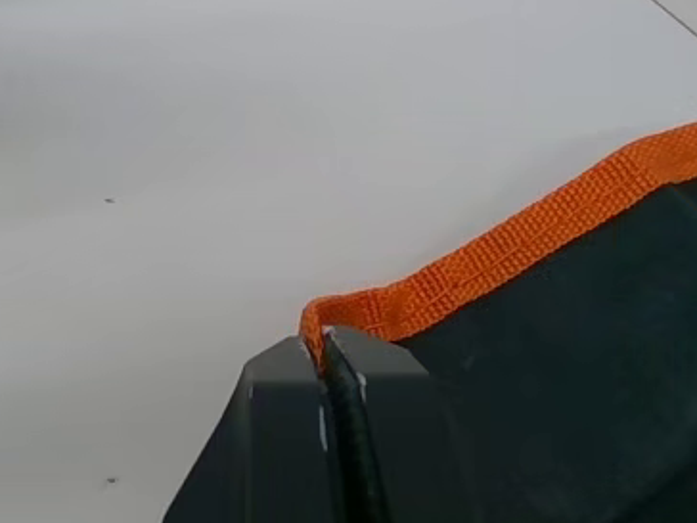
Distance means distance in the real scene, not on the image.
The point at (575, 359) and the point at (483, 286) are 0.019 metres apart.
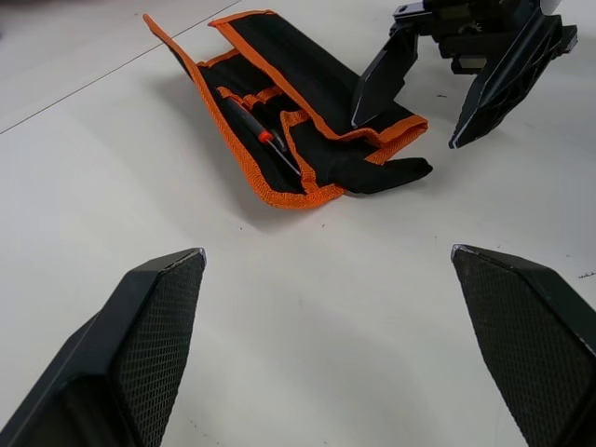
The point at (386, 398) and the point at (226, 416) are 0.059 metres apart.
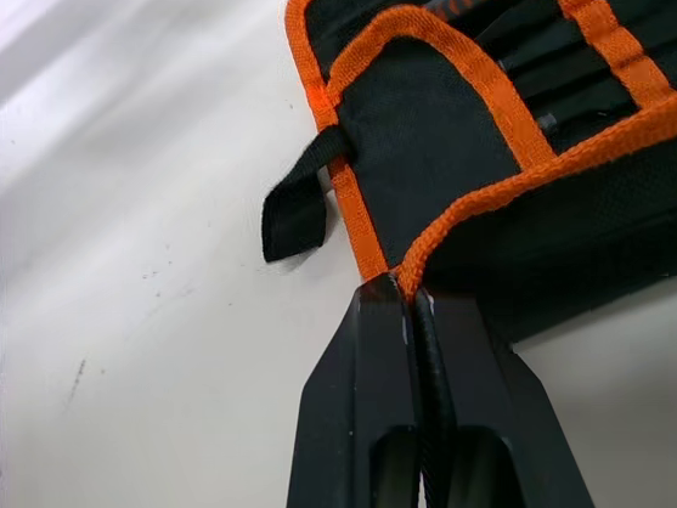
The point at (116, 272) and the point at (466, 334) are 0.165 metres apart.
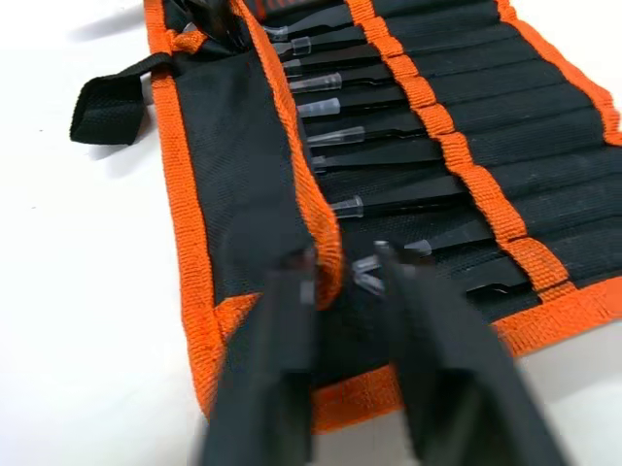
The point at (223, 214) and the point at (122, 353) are 0.051 metres apart.
